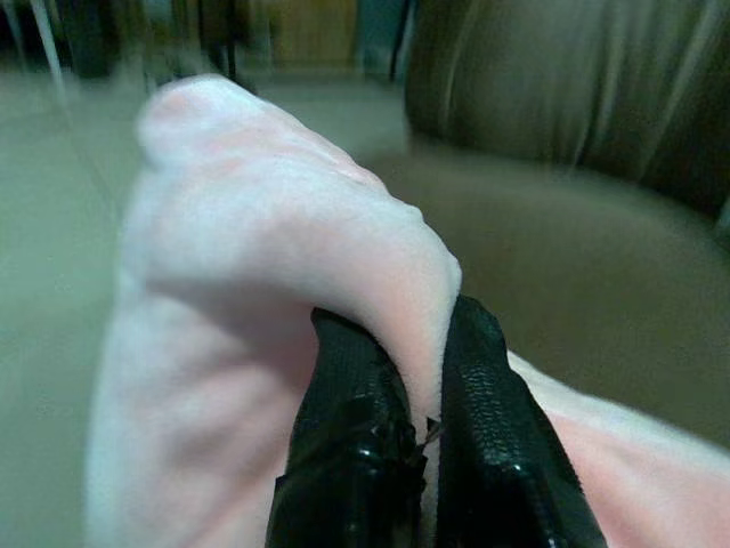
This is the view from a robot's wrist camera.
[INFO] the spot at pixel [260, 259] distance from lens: 0.091 m
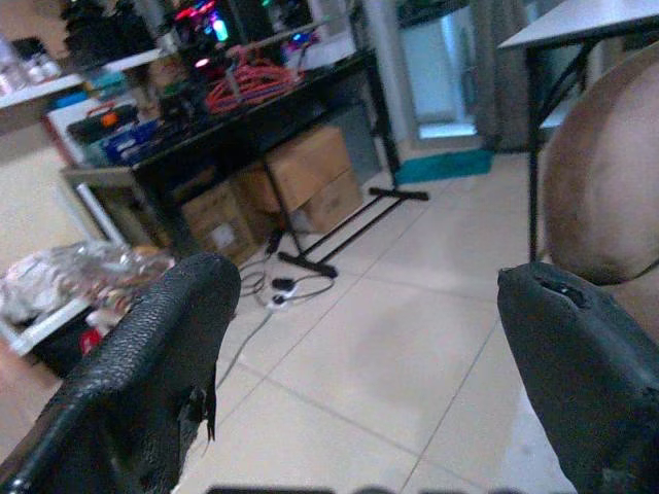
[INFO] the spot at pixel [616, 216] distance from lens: 0.689 m
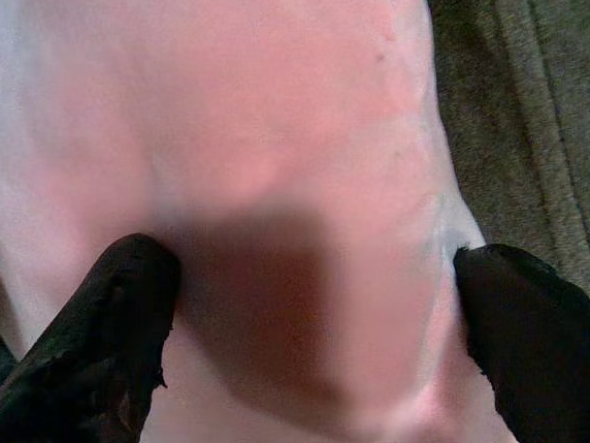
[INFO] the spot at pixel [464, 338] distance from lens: 0.091 m
